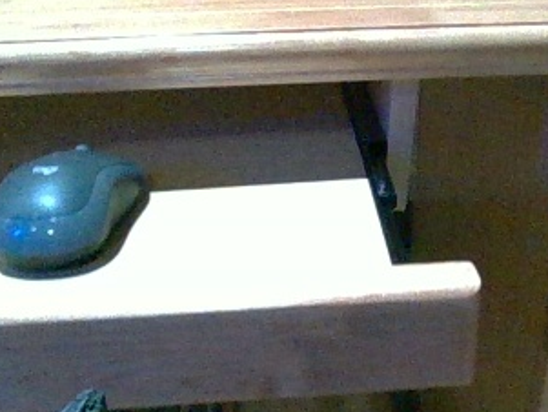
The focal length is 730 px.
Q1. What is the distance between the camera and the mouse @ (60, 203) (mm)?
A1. It's roughly 294 millimetres from the lens.

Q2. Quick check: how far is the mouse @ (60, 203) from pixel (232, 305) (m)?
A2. The distance is about 0.090 metres.

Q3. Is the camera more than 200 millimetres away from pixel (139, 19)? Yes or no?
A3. Yes

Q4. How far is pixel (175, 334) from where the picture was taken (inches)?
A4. Looks like 9.9 inches.

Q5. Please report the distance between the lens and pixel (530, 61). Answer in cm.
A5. Estimated at 35.5 centimetres.

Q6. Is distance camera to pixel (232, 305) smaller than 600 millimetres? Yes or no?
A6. Yes

